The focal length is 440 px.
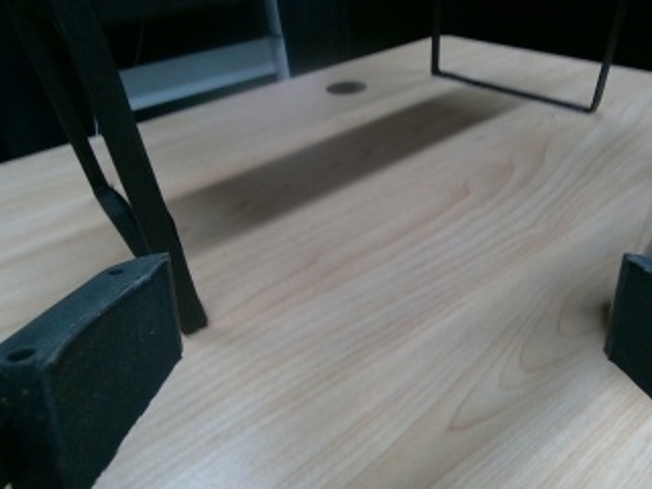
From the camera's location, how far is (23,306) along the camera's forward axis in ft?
0.70

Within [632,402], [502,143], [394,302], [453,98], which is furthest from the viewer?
[453,98]

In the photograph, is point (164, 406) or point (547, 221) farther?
point (547, 221)

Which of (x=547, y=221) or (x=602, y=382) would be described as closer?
(x=602, y=382)

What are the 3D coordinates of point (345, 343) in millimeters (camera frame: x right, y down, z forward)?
(8, 39, 177)

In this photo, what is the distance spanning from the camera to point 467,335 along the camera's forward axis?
17.4 cm

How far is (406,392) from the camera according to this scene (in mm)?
157

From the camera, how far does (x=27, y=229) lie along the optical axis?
10.44 inches

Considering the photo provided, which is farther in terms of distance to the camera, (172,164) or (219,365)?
(172,164)

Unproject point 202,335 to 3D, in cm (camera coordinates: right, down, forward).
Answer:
(-5.2, 3.8, 18.9)

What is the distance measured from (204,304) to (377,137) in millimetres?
183

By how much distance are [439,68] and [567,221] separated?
10.01 inches

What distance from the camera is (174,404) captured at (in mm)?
164

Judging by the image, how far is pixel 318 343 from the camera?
178 millimetres

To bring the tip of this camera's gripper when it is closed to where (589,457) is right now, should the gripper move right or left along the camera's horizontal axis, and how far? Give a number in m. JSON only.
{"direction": "right", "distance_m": 0.068}

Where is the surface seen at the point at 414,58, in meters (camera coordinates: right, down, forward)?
(0.095, -0.199, 0.468)

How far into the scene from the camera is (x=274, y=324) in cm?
18.8

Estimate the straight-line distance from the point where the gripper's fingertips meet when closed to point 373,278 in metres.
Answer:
0.09

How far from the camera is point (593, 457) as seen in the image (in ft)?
0.44

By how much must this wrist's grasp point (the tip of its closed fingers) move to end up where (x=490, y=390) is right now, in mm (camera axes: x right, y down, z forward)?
(43, 44, 41)

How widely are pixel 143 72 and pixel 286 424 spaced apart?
64.22 inches

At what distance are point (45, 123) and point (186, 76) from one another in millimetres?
544

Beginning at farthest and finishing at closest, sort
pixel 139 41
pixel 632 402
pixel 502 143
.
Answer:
pixel 139 41 → pixel 502 143 → pixel 632 402

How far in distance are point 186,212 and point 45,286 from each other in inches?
3.15

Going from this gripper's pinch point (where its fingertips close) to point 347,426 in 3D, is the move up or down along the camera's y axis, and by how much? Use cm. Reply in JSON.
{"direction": "down", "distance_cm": 5.4}

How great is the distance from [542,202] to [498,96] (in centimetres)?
16.5

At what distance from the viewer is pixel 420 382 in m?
0.16
